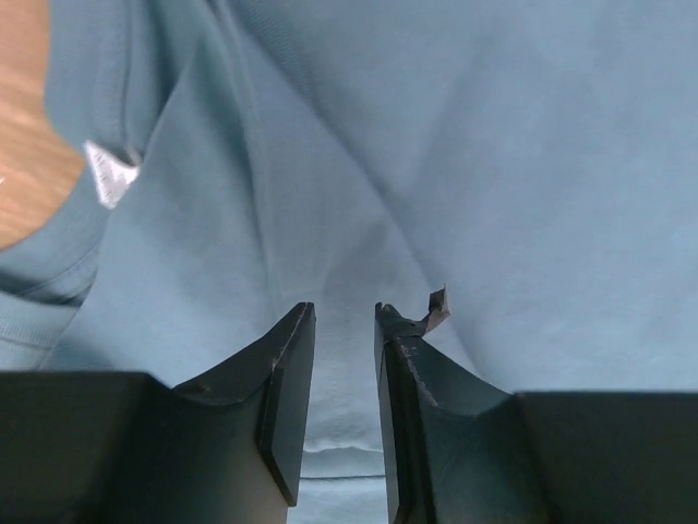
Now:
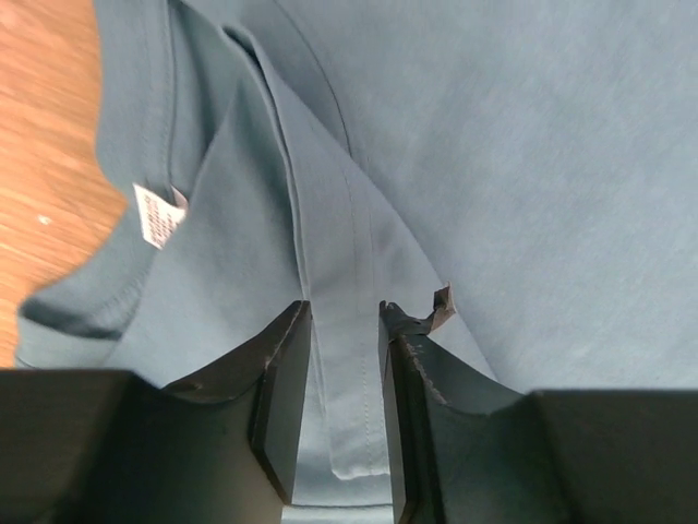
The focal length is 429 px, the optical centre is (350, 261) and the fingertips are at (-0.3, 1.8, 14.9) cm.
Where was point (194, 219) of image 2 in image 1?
[149, 180]
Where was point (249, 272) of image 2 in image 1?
[209, 238]
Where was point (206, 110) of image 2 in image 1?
[163, 64]
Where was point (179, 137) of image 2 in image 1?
[133, 91]
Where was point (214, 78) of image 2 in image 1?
[172, 27]
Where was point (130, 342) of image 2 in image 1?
[90, 309]
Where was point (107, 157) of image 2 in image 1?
[57, 112]
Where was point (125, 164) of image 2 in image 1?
[77, 120]
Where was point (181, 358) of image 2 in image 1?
[143, 327]
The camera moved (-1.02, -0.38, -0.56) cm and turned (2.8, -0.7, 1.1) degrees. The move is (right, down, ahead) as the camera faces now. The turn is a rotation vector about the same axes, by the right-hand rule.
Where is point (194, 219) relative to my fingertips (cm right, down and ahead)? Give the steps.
In image 1: (149, 180)
Lens distortion: small
Corrected for the turn = (149, 180) rotated by (-2.8, 0.7, -1.1) degrees = (156, 206)
Shift in x = 156 - 194 = -38 px
Pixels from centre = 156 - 350 = -194 px
Depth = (focal length × move right - pixels from centre × move ahead) / shift = (429 × (-1.02) - (-194) × (-0.56)) / (-38) = (-437.58 - 108.64) / (-38) = -546.22 / (-38) = 14.4 cm
Right of the camera = (x - centre x) × depth / focal length = (194 - 350) × 14.4 / 429 = -5.2 cm
Down from the camera = (y - centre y) × depth / focal length = (219 - 261) × 14.4 / 429 = -1.4 cm
From the fingertips = (right, down, depth) - fingertips = (-5.2, -1.4, 14.4) - (-0.3, 1.8, 14.9) = (-4.9, -3.2, -0.5) cm
If I closed now, would that point be between the fingertips? no
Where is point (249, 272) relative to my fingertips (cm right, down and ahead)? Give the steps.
In image 1: (209, 238)
Lens distortion: small
Corrected for the turn = (209, 238) rotated by (-2.8, 0.7, -1.1) degrees = (215, 262)
Shift in x = 215 - 249 = -34 px
Pixels from centre = 215 - 350 = -135 px
Depth = (focal length × move right - pixels from centre × move ahead) / shift = (429 × (-1.02) - (-135) × (-0.56)) / (-34) = (-437.58 - 75.6) / (-34) = -513.18 / (-34) = 15.1 cm
Right of the camera = (x - centre x) × depth / focal length = (249 - 350) × 15.1 / 429 = -3.6 cm
Down from the camera = (y - centre y) × depth / focal length = (272 - 261) × 15.1 / 429 = 0.4 cm
From the fingertips = (right, down, depth) - fingertips = (-3.6, 0.4, 15.1) - (-0.3, 1.8, 14.9) = (-3.3, -1.4, 0.2) cm
If I closed now, would that point be between the fingertips? maybe
